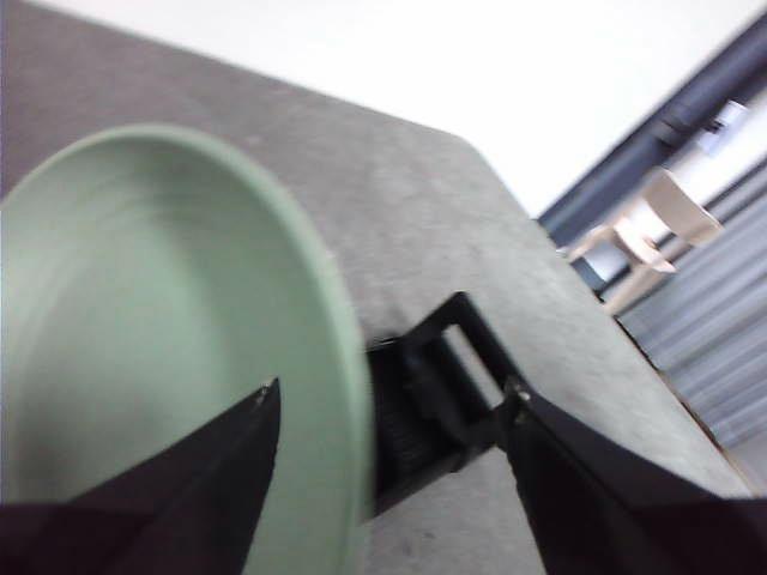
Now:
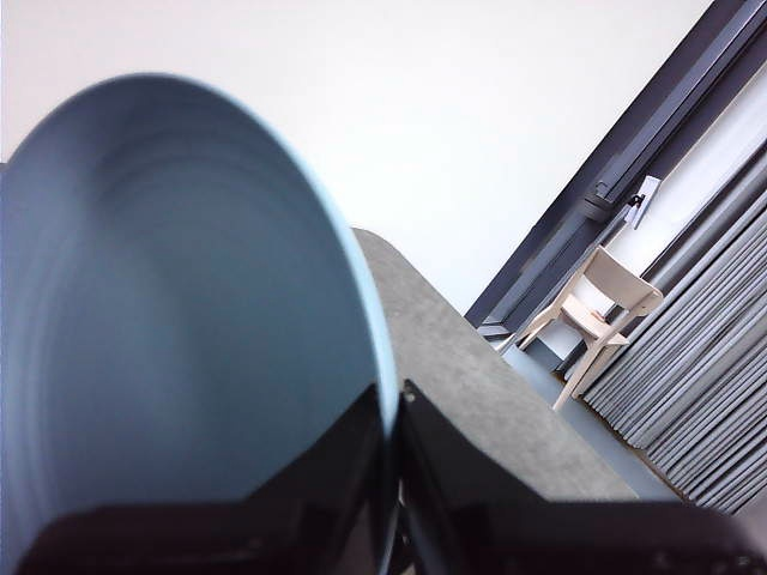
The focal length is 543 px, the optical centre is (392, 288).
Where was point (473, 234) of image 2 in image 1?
[555, 148]
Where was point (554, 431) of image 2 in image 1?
[618, 344]
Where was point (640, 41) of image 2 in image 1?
out of view
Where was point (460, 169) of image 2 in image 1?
[559, 81]
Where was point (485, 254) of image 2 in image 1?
[561, 169]
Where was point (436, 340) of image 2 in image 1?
[521, 251]
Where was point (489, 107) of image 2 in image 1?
[601, 18]
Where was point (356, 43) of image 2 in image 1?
out of view
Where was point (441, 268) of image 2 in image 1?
[517, 180]
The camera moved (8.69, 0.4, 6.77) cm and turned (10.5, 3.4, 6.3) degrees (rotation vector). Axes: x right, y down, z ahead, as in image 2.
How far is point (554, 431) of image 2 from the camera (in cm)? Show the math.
In image 1: (618, 344)
Lens distortion: small
Without the rotation = (618, 344) rotated by (-10.5, -3.4, -6.3) degrees = (598, 421)
Disparity in x = 598 - 554 = 44 px
Pixels from centre = 598 - 392 = 206 px
Depth = (focal length * move right - pixels from centre * move ahead) / disparity = (543 * 8.69 - 206 * 6.77) / 44 = (4718.67 - 1394.62) / 44 = 3324.05 / 44 = 75.5 cm
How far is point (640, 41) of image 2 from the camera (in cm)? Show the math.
In image 1: out of view, so can't triangulate
Estimated depth ~ 119.9 cm
